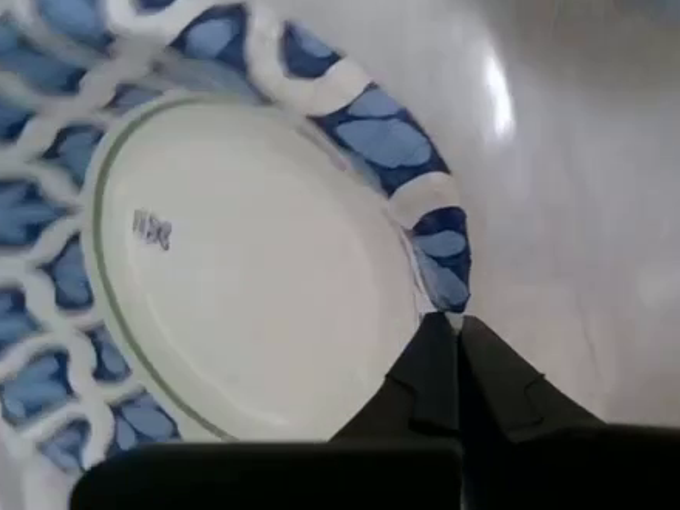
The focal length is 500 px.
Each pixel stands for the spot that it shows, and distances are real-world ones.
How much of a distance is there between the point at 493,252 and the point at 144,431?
13.0 centimetres

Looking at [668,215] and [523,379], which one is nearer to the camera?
[523,379]

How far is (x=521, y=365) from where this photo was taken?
0.251 ft

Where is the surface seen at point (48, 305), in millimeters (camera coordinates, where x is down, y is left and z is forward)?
(17, 98, 179)

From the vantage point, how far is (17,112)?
0.17 m

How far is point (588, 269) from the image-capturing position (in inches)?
6.05

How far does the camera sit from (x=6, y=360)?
0.18 metres

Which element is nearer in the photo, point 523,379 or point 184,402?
point 523,379

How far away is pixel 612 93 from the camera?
149 mm

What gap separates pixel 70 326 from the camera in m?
0.18

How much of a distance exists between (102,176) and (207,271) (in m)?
0.05

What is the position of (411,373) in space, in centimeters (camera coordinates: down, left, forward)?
(1.8, -1.1, 7.5)

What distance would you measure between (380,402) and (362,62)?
123mm

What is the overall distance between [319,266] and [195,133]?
0.06 m

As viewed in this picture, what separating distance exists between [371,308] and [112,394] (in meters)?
0.09

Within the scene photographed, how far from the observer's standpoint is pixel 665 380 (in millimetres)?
152

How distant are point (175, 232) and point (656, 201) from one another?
15.7 cm

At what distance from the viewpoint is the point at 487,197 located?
6.11 inches

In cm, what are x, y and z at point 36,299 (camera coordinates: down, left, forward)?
(1.5, 10.2, 17.9)

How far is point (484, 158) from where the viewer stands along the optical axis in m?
0.16

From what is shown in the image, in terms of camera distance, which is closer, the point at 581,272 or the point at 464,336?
the point at 464,336
